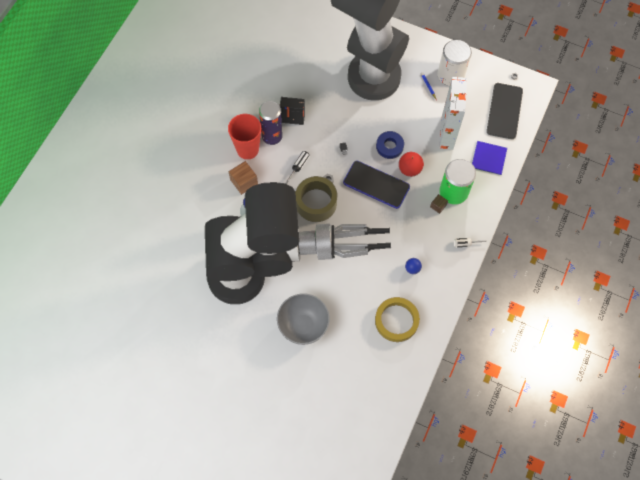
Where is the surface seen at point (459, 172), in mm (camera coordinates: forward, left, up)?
(2015, -333, 161)

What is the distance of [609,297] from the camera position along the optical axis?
295.4 cm

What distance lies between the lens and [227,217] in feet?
5.993

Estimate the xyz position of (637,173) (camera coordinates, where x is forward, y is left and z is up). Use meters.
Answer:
(3.140, -1.180, 0.247)

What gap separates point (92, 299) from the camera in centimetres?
200.3

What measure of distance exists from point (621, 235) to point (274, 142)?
4.976ft

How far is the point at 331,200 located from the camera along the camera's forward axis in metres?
2.053

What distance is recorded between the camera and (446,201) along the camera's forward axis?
2073 mm

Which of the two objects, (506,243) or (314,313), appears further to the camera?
(506,243)

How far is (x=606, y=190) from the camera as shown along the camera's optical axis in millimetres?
3113

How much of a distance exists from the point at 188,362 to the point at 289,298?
27.5 cm

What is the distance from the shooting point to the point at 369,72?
2.152 meters

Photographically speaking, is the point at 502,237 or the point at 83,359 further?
the point at 502,237

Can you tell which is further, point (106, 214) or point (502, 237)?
point (502, 237)

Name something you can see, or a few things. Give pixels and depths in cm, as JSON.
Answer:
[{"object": "box", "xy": [453, 113], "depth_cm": 200.3}]

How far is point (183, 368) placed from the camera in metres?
1.941

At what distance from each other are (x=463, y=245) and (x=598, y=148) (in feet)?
4.534

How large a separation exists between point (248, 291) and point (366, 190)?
396mm
